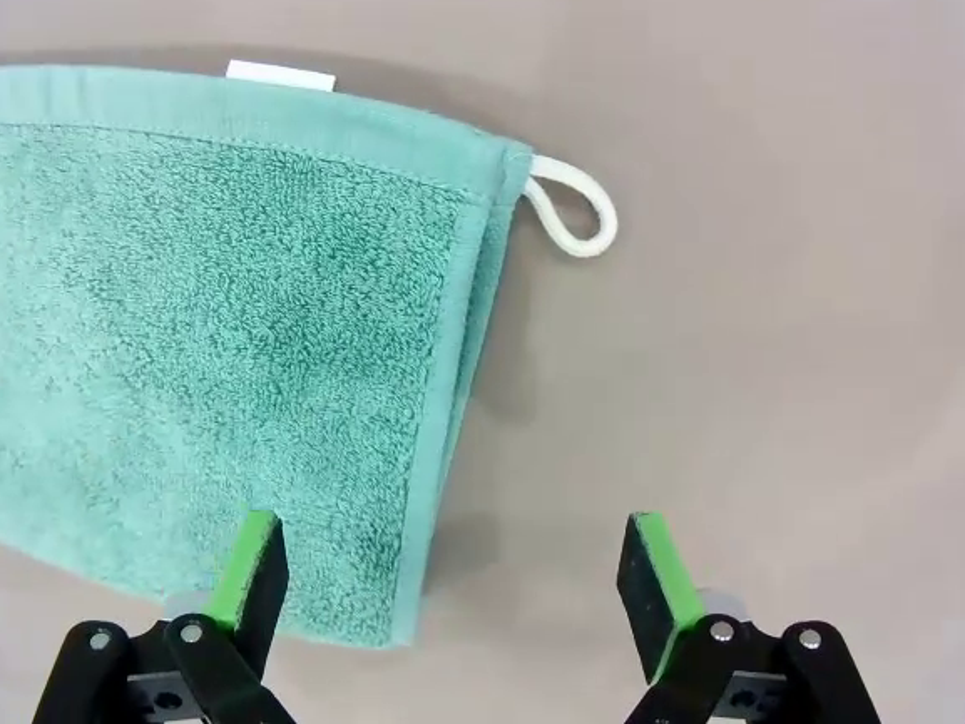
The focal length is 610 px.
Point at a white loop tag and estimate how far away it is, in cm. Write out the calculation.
Location: (546, 168)
Opposite edges: (545, 227), (593, 179)
Span in pixels = sqrt((593 - 545)^2 + (227 - 179)^2) = 68 px
Actual span: about 1.8 cm
Distance from the camera = focal length * actual span / span in pixels = 610 * 1.8 / 68 = 16.1 cm
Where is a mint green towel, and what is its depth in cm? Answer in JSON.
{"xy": [211, 290], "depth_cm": 16.1}
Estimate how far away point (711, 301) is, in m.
0.164
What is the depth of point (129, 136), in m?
0.145
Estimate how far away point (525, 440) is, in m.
0.177
